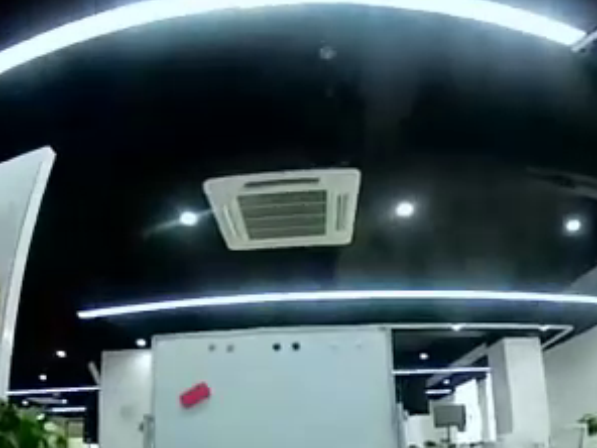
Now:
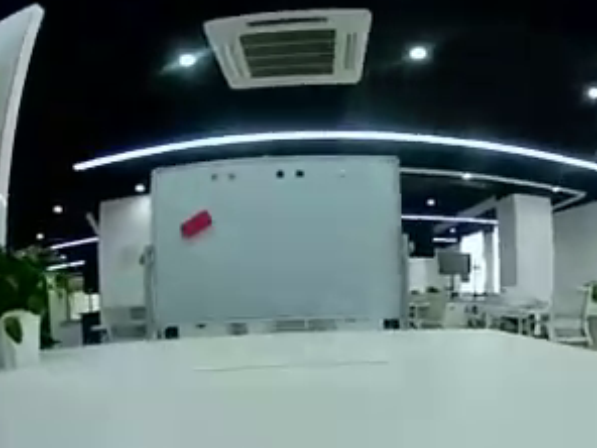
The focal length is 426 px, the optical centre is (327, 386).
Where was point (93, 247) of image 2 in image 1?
[94, 395]
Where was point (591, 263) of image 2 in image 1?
[584, 395]
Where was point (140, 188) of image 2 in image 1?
[141, 343]
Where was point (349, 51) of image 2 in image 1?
[341, 212]
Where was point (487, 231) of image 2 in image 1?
[479, 378]
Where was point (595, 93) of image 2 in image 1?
[573, 226]
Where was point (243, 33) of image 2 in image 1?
[240, 194]
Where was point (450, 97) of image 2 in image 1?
[438, 248]
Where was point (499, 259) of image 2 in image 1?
[493, 406]
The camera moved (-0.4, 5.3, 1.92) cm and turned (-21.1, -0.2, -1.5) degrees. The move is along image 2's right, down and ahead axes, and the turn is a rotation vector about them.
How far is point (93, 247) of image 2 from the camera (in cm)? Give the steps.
Same point in image 1: (94, 395)
Lens distortion: too large to triangulate
Depth by eye ≈ 488.4 cm
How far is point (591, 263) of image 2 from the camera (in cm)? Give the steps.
Same point in image 1: (584, 395)
Lens distortion: too large to triangulate
Depth by eye ≈ 536.4 cm
